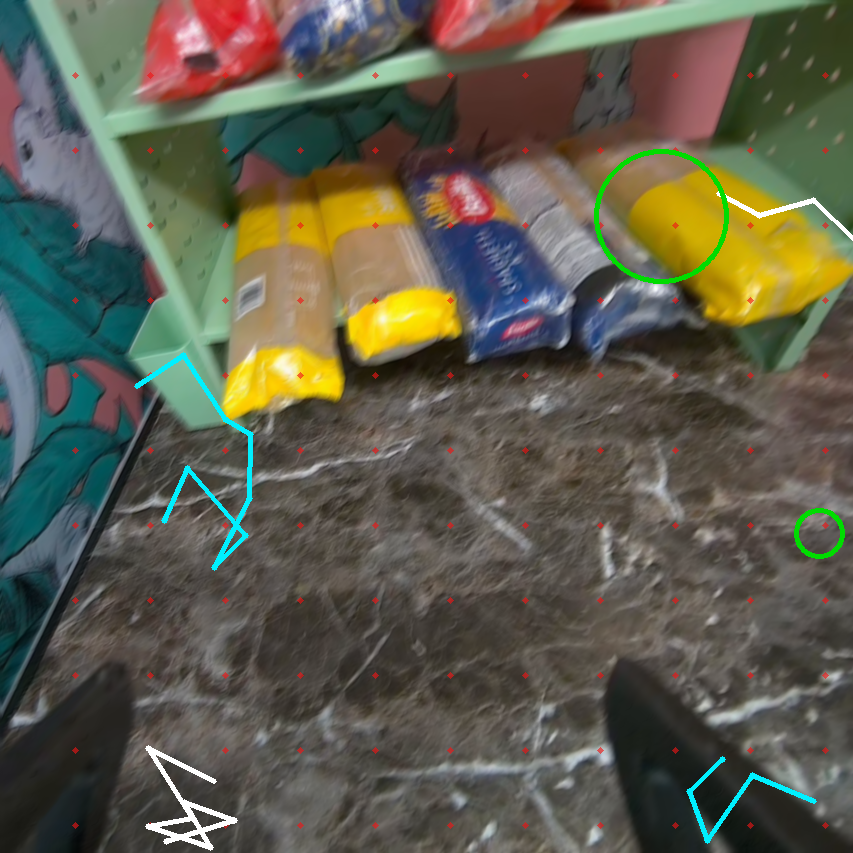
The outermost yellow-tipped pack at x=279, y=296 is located 0.288 meters from the end effector's fingertips.
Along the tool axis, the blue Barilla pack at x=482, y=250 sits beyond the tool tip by 0.275 meters.
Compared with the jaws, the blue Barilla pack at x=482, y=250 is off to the right.
